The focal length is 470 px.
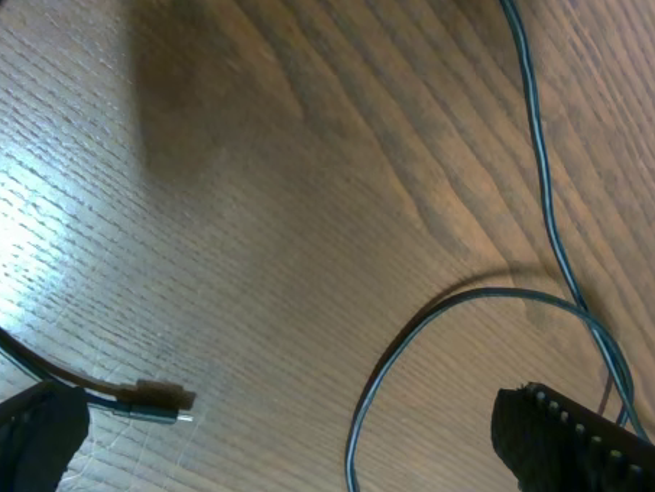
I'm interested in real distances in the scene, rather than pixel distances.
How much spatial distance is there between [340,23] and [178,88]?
0.207ft

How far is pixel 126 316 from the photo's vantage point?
18.2cm

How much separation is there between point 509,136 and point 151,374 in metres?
0.19

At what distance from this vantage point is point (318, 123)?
0.594 feet

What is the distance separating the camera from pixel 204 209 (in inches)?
7.00

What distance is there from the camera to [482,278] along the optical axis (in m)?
0.24

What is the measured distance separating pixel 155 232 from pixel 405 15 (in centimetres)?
12.5

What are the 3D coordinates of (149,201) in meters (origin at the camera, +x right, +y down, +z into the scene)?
(-0.066, -0.016, 0.170)

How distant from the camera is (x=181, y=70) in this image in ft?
0.52

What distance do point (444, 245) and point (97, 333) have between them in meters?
0.15

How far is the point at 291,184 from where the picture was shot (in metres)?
0.19

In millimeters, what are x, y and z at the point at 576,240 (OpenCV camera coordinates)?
(127, -3, 249)

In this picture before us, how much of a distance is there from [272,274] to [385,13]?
0.11m

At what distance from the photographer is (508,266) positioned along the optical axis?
240mm

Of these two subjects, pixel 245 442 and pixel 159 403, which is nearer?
pixel 159 403

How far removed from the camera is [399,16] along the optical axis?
17.7 cm

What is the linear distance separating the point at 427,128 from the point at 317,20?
0.06 metres

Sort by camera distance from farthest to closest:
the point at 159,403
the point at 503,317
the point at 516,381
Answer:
the point at 516,381 → the point at 503,317 → the point at 159,403

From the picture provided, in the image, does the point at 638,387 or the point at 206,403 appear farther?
the point at 638,387

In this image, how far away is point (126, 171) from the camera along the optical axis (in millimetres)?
163

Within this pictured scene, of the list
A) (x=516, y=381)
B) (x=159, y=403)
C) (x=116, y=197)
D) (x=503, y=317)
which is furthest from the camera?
(x=516, y=381)

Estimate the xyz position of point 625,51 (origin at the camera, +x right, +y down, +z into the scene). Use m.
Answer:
(0.132, -0.087, 0.216)

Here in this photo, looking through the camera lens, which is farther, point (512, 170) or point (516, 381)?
point (516, 381)
